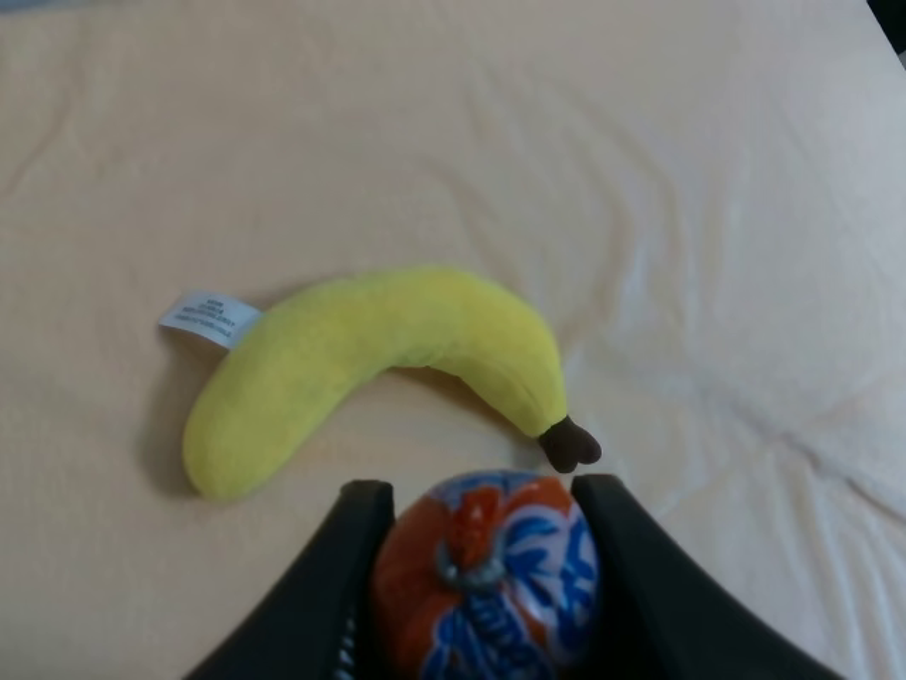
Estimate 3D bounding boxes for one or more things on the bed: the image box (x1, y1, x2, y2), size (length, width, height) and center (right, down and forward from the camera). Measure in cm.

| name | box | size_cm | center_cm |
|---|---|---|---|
| yellow plush banana | [184, 266, 600, 499] | [17.4, 8.1, 4.8] | [-1.9, 1.7, 35.5] |

